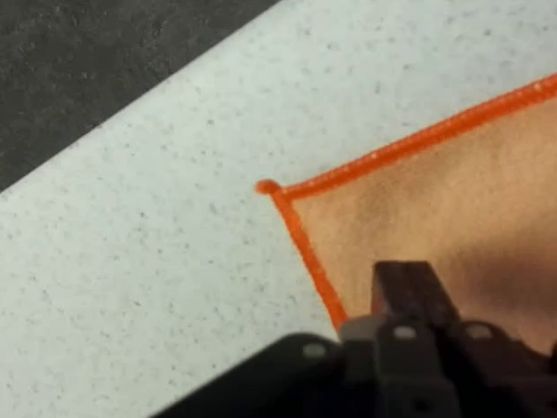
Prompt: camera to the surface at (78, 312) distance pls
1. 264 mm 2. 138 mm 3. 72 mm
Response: 1

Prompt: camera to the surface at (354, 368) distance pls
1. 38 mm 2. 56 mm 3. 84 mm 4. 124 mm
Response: 4

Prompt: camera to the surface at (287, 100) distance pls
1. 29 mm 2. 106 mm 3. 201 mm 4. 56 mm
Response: 3

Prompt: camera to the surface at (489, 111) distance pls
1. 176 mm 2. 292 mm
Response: 1

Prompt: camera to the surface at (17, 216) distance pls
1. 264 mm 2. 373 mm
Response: 1

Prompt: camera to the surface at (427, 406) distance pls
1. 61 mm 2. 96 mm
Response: 2

